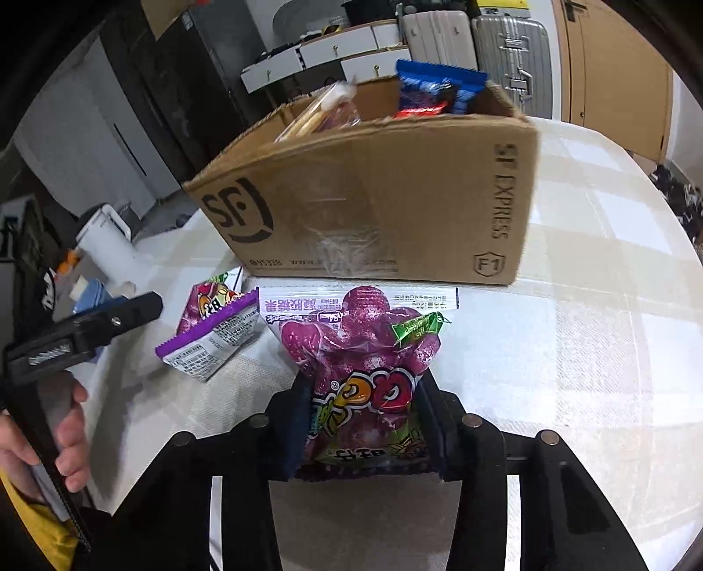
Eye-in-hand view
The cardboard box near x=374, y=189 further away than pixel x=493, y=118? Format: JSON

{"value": true}

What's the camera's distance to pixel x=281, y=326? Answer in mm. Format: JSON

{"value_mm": 100}

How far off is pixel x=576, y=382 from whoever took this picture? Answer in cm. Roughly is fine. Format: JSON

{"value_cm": 10}

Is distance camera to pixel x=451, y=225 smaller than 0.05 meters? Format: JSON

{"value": false}

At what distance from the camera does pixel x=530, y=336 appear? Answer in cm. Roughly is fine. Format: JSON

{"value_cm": 12}

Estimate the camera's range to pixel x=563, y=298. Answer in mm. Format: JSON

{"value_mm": 122}

